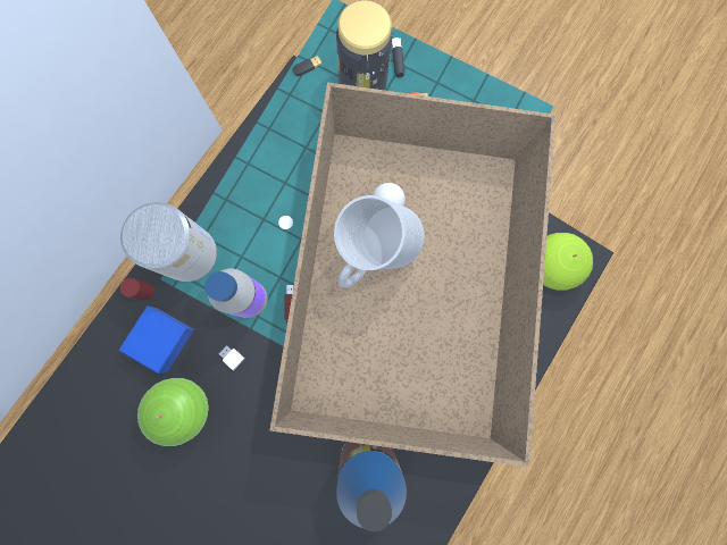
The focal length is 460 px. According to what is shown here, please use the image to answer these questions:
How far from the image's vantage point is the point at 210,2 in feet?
4.516

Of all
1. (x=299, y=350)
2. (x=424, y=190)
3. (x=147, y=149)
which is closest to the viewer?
(x=299, y=350)

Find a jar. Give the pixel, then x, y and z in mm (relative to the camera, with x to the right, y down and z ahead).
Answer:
(364, 44), at (1, -257, 517)

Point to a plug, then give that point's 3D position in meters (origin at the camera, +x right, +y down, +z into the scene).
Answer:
(398,57), at (0.048, -0.300, 0.638)

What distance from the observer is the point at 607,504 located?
117.3cm

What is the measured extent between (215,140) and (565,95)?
103.1cm

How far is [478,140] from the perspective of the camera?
1.935 ft

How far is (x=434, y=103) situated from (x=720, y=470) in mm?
1295

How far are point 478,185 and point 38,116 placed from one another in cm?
73.0

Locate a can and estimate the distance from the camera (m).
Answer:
[167,242], 0.492 m

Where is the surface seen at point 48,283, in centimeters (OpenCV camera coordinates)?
(-70.8, 2.4, 102.8)

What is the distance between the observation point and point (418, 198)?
61.8 centimetres

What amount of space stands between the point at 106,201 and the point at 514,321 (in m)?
0.940

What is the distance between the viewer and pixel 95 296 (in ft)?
4.030

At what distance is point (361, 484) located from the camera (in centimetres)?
41.3

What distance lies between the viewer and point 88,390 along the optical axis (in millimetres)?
572

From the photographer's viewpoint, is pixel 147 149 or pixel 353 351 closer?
pixel 353 351

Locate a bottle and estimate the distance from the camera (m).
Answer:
(370,486), 0.407 m

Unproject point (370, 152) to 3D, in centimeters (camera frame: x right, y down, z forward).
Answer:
(1.0, -16.4, 62.7)

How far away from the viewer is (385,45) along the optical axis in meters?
0.535

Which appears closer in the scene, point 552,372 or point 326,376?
point 326,376
